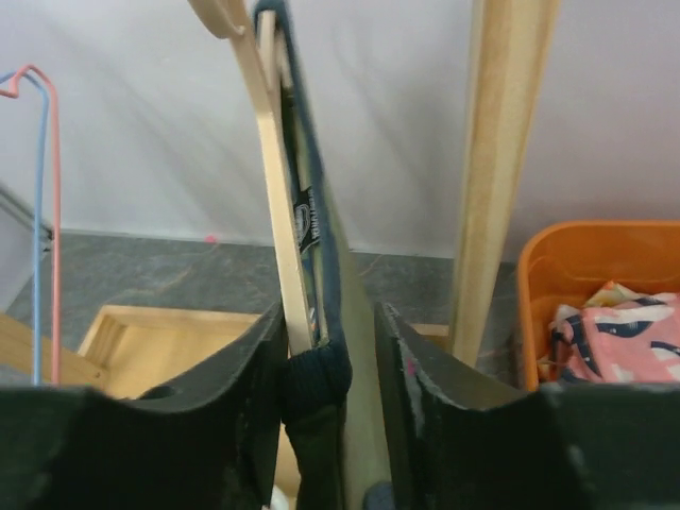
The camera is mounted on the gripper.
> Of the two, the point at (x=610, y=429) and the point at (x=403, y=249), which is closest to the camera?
the point at (x=610, y=429)
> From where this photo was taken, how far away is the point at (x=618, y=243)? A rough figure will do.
0.49 m
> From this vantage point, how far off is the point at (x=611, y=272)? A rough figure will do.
0.53 m
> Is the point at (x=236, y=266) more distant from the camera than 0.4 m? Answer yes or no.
yes
